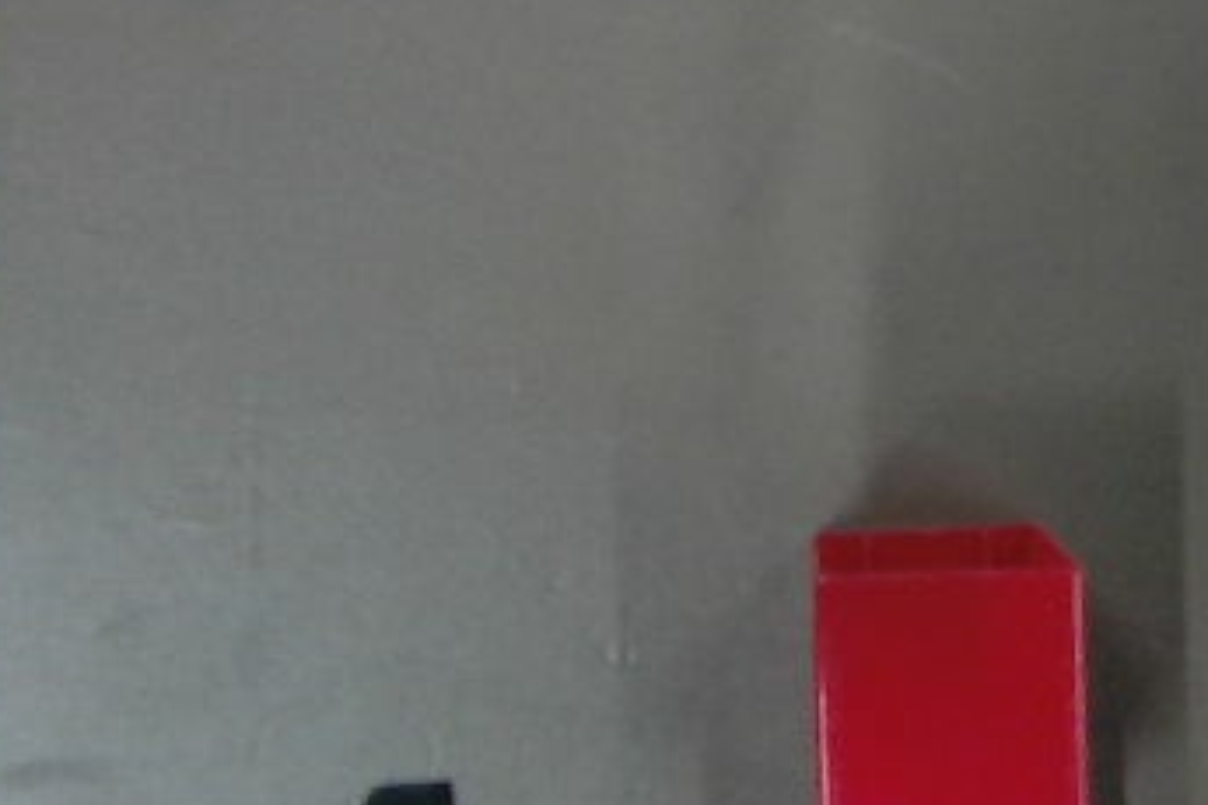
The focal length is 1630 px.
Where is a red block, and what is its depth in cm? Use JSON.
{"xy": [950, 628], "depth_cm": 18.6}
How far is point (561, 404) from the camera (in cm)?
22.0
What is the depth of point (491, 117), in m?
0.221
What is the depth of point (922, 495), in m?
0.220
